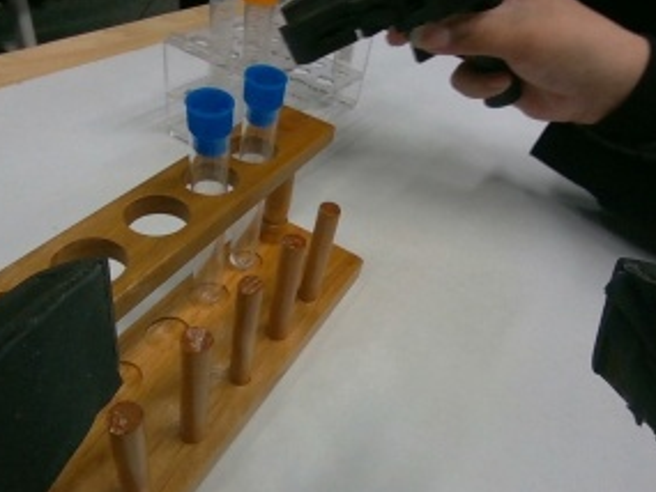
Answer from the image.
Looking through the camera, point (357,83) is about 0.449 m away.
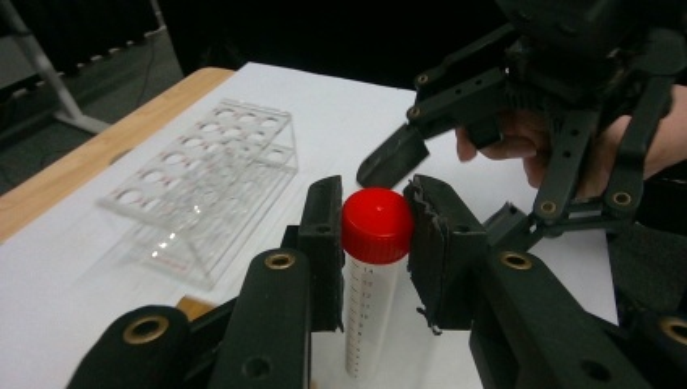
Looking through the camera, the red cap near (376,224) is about 0.093 m away.
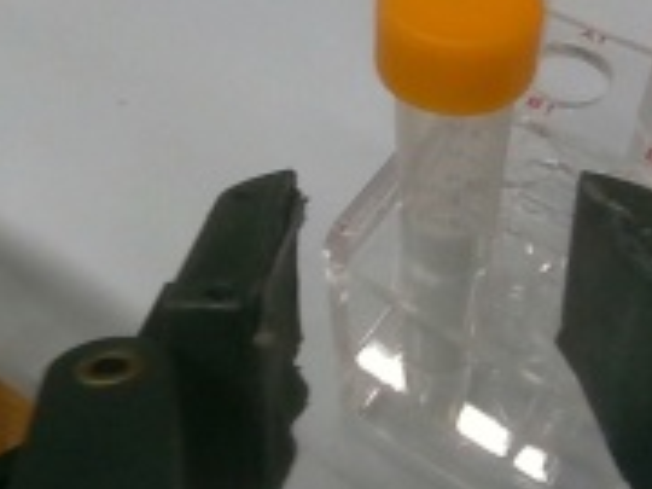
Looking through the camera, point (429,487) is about 0.182 m away.
